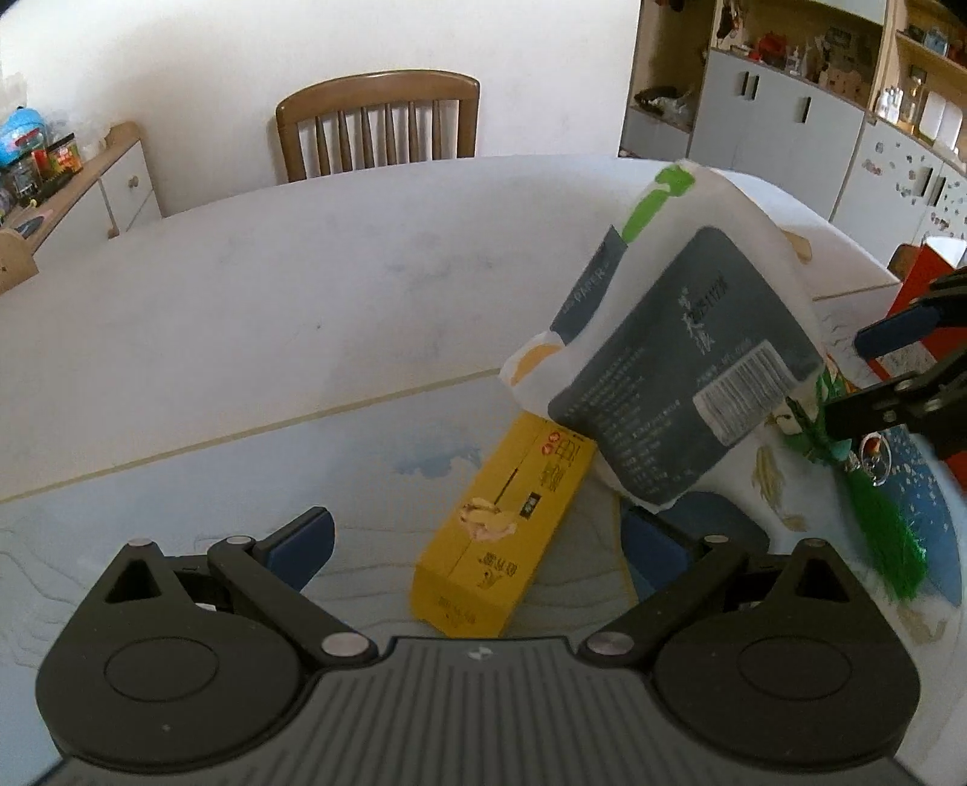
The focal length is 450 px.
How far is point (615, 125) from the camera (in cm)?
116.1
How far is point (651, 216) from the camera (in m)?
0.118
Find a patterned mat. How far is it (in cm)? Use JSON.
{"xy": [181, 514], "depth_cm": 16.3}
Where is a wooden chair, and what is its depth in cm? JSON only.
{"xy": [381, 89], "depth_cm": 81.4}
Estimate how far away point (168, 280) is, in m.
0.280
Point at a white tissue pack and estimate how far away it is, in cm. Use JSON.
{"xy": [683, 350], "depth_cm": 12.5}
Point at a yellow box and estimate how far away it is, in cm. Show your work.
Pixel: (501, 537)
Opposite edges: (460, 504), (544, 552)
Size in pixels = sqrt((544 - 460)^2 + (552 - 504)^2) = 97 px
Real size ≈ 3.0 cm
Depth = focal length * real size / size in pixels = 450 * 3.0 / 97 = 13.9 cm
